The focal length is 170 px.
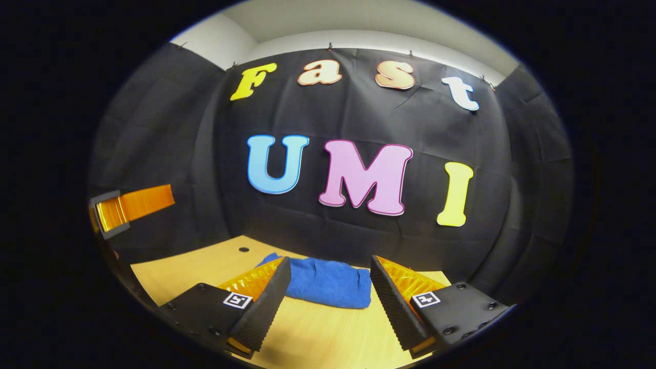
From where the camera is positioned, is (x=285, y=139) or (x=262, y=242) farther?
(x=262, y=242)

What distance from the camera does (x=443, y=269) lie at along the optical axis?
1.913ft

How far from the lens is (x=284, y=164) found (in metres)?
0.735

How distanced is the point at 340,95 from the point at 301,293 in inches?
36.56

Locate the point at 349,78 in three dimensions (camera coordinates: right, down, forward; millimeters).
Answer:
(98, -616, 633)

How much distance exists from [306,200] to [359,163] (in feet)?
0.967

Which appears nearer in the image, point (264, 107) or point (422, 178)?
point (422, 178)

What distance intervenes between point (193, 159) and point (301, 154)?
0.634m

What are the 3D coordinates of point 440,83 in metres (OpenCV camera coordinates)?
(0.604, -0.650, 0.553)

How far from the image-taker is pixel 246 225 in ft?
2.707

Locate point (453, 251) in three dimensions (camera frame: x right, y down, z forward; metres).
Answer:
(0.588, 0.337, 0.562)

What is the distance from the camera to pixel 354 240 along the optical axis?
683 mm

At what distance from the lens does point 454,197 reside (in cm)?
55.1

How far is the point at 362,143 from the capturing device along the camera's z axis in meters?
0.645

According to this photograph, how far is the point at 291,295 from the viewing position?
0.417 m

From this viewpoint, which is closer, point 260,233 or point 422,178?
point 422,178

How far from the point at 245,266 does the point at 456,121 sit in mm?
1204

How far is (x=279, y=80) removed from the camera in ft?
2.257

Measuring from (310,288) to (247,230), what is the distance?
54.5cm

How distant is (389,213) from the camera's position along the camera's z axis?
2.053 feet

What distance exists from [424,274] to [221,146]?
1291 millimetres
